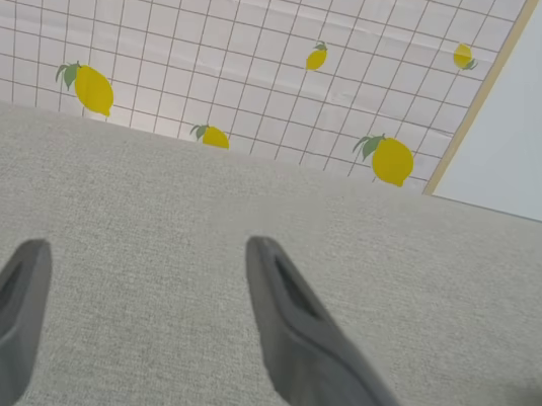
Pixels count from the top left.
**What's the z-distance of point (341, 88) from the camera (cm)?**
96.4 cm

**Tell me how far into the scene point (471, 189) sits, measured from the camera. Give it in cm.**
122.7 cm

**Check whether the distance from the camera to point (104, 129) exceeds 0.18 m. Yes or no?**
Yes

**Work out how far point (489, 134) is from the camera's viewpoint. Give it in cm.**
118.3 cm

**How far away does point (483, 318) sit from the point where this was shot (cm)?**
34.7 cm

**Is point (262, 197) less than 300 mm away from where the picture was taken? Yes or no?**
No

